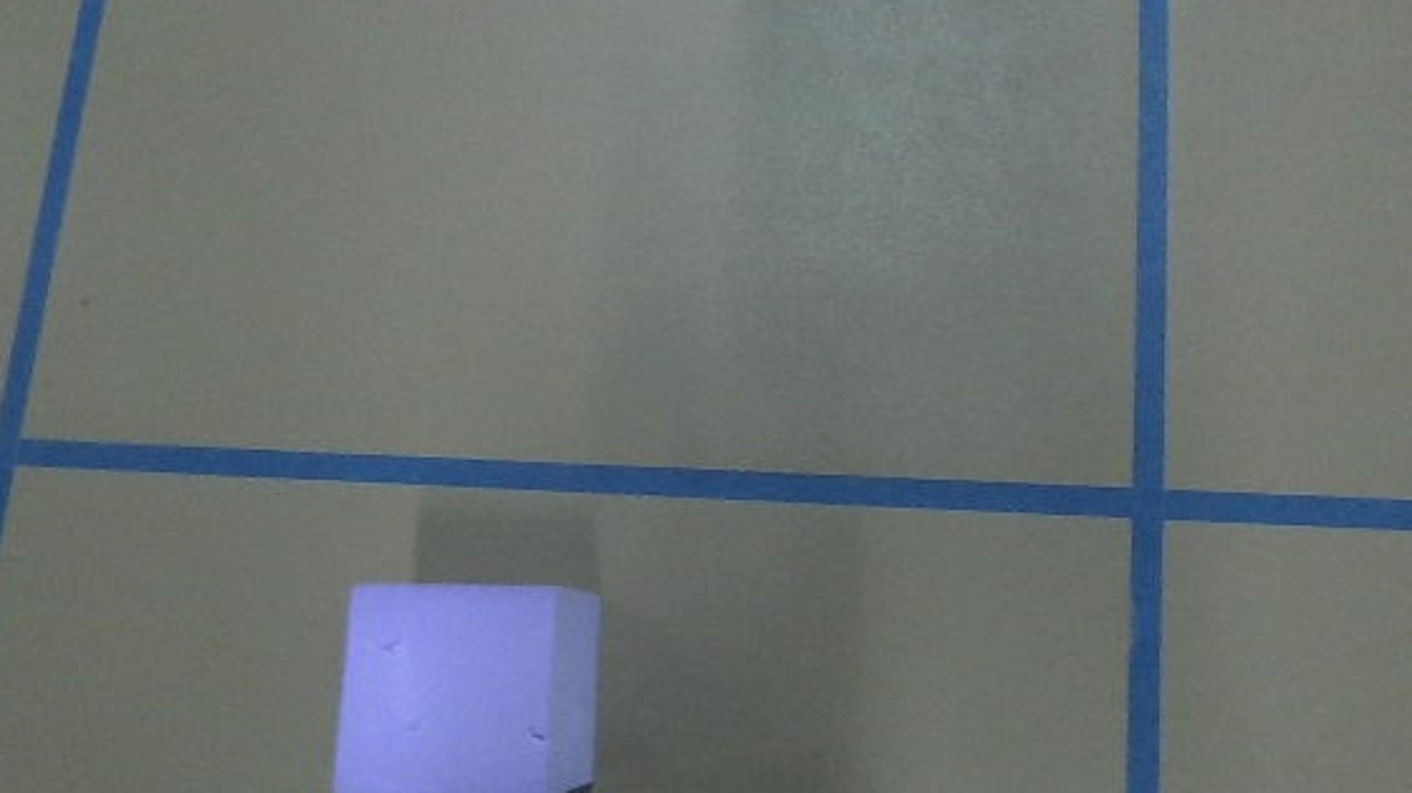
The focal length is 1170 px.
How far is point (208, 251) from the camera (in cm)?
42.9
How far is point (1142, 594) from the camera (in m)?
0.379
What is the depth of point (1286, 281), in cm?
39.3
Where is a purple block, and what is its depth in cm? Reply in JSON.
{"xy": [468, 688], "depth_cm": 33.1}
